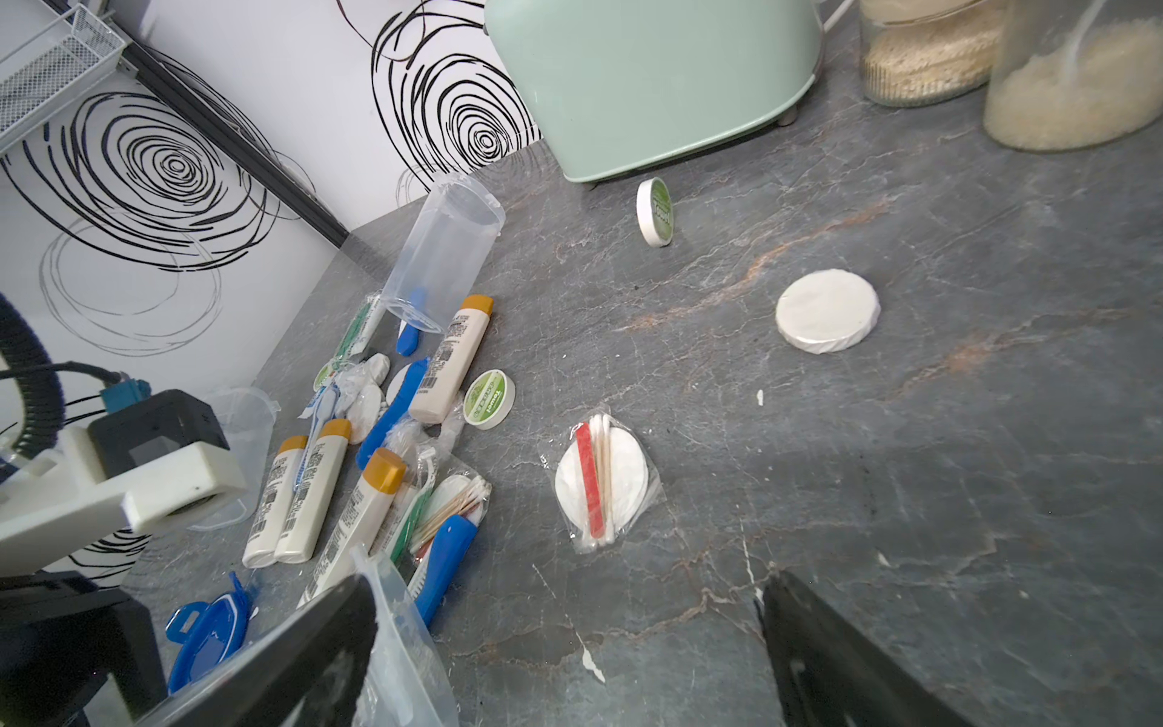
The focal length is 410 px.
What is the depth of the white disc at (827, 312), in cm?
22.0
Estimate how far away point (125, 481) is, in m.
0.151
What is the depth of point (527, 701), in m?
0.201
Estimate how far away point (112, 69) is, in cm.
57.8
